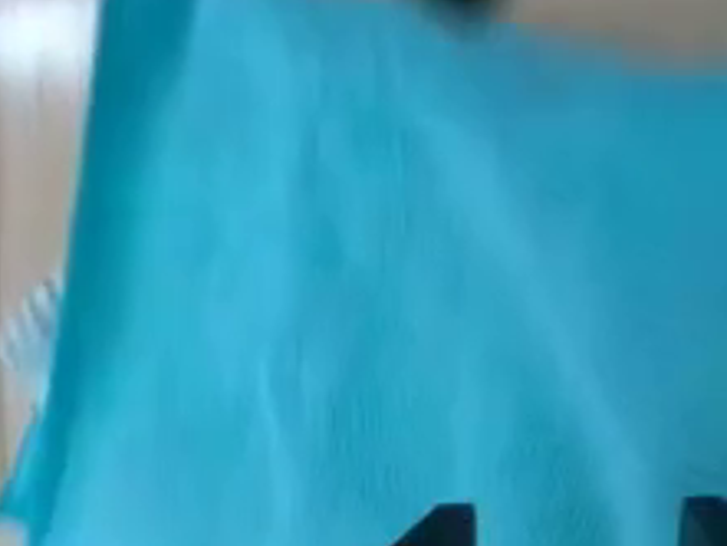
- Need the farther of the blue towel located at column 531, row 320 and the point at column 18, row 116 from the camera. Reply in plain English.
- In terms of distance to the camera, between the blue towel located at column 531, row 320 and the point at column 18, row 116 the larger belongs to the point at column 18, row 116.
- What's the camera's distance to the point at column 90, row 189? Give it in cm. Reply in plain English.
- The point at column 90, row 189 lies at roughly 26.1 centimetres from the camera.
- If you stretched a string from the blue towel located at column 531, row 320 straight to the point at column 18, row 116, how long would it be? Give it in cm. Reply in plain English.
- The real-world distance between the blue towel located at column 531, row 320 and the point at column 18, row 116 is approximately 20.4 centimetres.
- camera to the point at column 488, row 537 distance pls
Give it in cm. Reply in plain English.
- Along the camera's viewing axis, the point at column 488, row 537 is 16.5 centimetres out.
